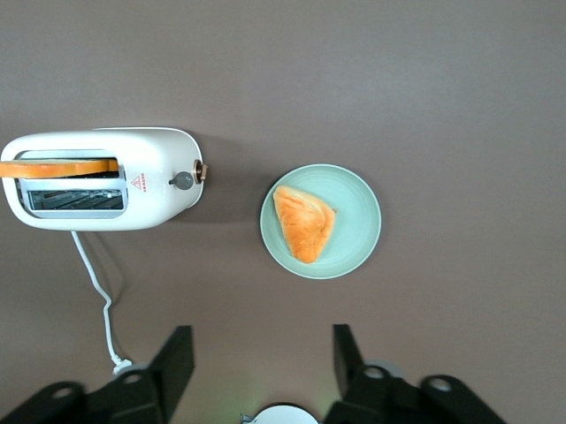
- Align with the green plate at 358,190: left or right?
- Looks like right.
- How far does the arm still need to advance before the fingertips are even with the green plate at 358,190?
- It's 16.2 in.
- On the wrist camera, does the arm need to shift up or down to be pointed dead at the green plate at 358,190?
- Nudge it up.
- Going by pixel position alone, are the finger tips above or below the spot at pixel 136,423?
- In the photo, the finger tips are above the spot at pixel 136,423.
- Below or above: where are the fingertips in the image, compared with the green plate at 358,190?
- In the image, the fingertips are below the green plate at 358,190.
